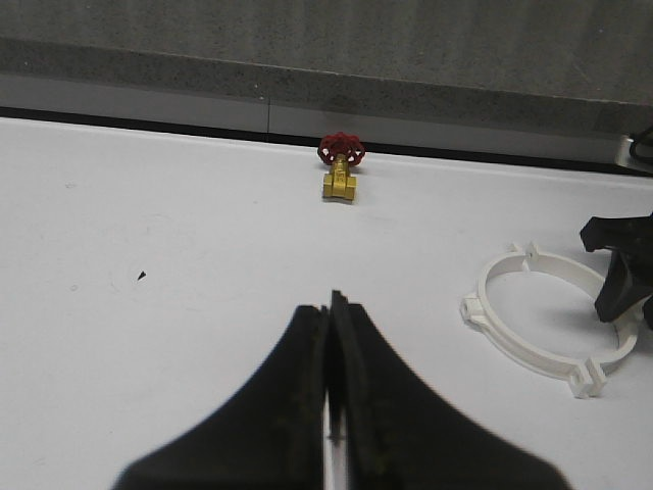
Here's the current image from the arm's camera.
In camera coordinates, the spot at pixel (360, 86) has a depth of 21.6 in.
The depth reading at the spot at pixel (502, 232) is 20.3 in.
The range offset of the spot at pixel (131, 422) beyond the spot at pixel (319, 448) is 10.2 in.
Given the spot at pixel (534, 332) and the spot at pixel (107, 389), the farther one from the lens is the spot at pixel (534, 332).
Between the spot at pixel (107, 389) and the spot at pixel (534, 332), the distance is 13.0 in.
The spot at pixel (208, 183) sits 20.8 in from the camera.
